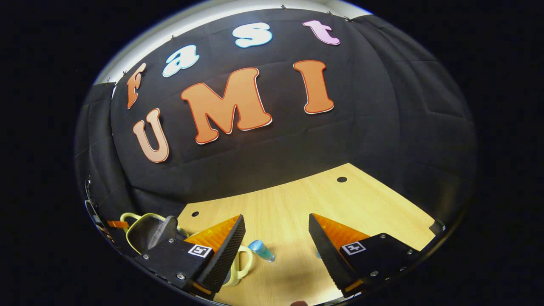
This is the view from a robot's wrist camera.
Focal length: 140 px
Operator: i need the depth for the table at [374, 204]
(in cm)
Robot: Somewhere near 38.6 cm.
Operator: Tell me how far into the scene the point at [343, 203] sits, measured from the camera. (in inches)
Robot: Approximately 18.2 in.
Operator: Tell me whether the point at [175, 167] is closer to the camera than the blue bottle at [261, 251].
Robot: Nope.
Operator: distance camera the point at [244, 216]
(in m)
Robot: Roughly 0.549 m.
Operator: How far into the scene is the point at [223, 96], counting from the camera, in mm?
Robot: Close to 487 mm.
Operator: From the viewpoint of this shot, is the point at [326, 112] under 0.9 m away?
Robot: Yep.
